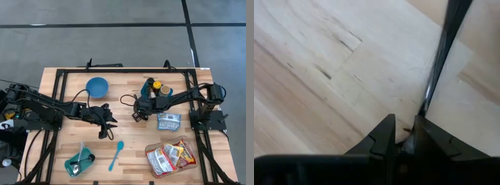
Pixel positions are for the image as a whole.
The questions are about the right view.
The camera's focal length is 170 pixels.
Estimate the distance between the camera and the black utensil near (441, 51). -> Approximately 119 millimeters.
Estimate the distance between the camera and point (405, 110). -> Approximately 120 millimeters.
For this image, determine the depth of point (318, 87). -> Approximately 131 millimeters.
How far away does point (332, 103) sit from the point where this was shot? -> Approximately 129 millimeters.
